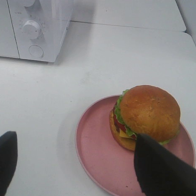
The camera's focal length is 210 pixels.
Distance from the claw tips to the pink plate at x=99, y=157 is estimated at 0.262 m.
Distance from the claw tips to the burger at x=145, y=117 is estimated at 0.215 m.
